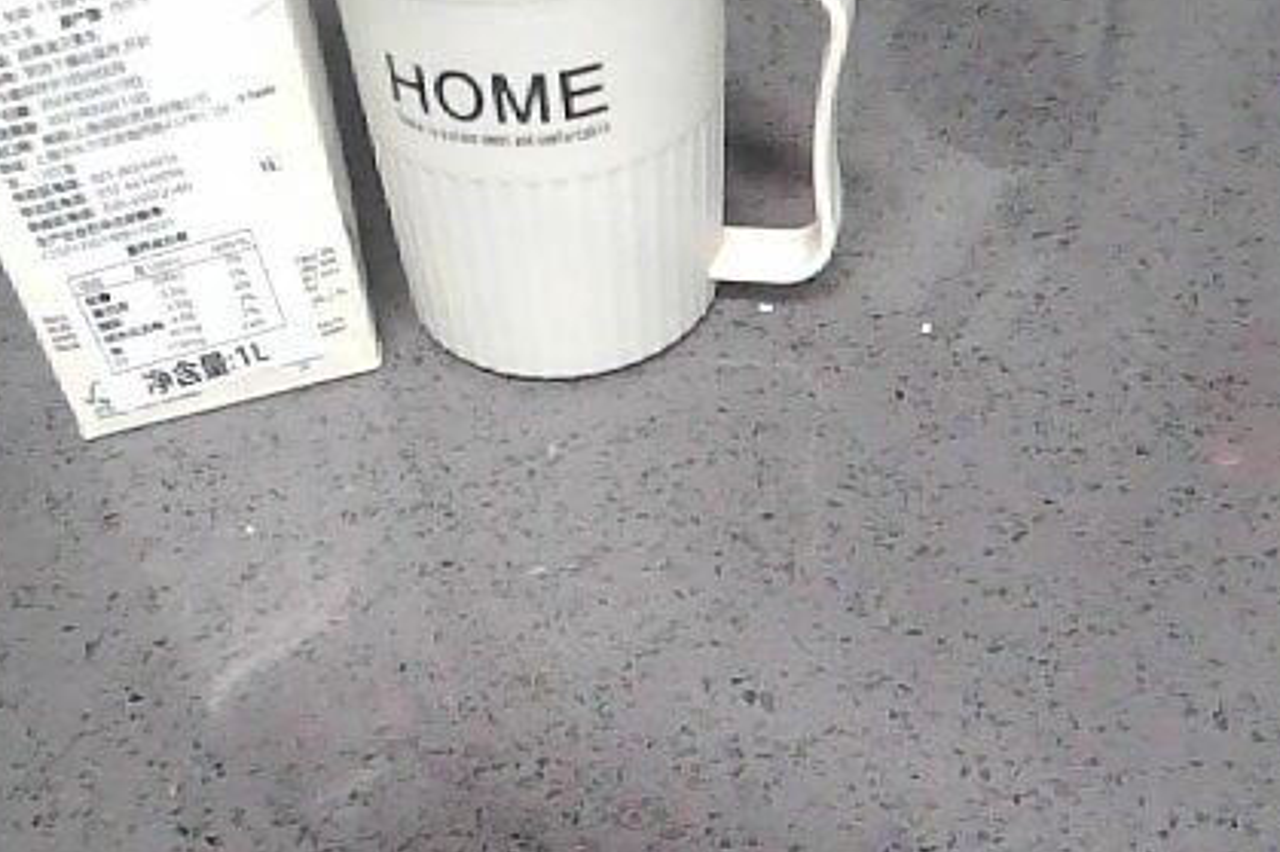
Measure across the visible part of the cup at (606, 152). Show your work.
Real span ≈ 10.0 cm
Opposite edges: (377, 152), (835, 152)
Span in the image = 835 - 377 = 458 px
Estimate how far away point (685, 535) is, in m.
0.318
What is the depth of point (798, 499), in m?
0.323
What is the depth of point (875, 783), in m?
0.274
